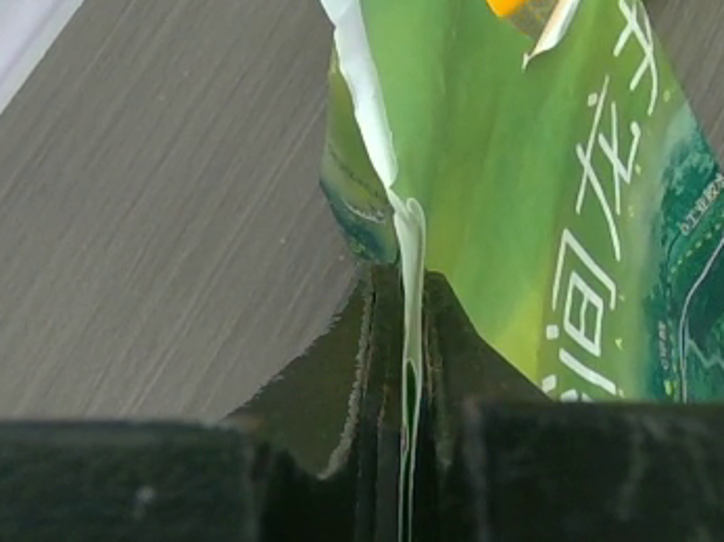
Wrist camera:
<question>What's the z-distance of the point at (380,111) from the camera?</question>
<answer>11.9 centimetres</answer>
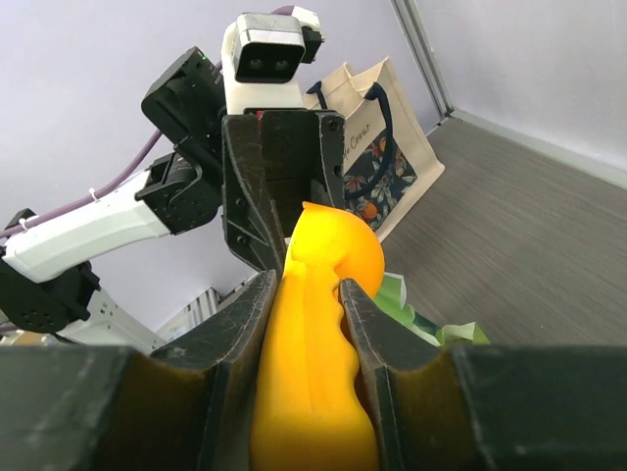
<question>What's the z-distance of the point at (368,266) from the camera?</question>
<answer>18.1 centimetres</answer>
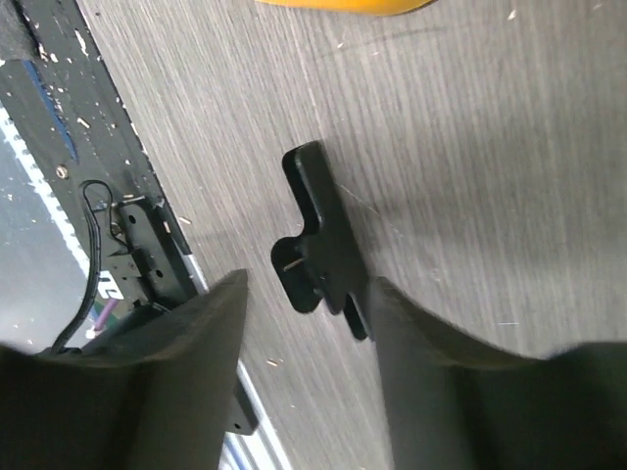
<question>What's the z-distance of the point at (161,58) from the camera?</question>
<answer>19.1 centimetres</answer>
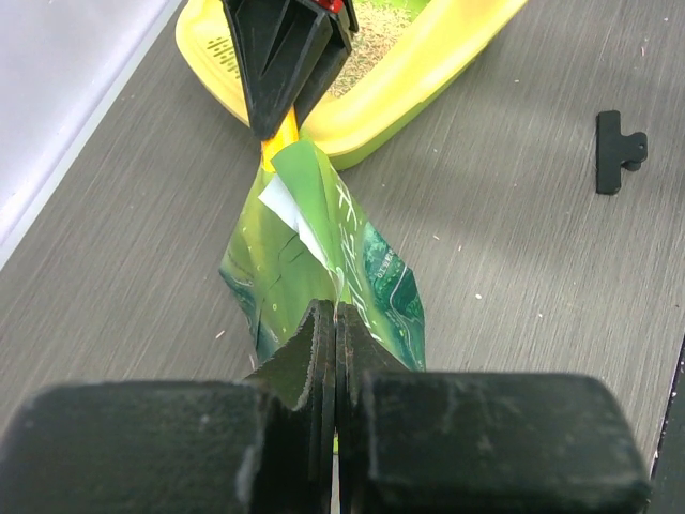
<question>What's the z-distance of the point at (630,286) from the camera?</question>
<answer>41.6 centimetres</answer>
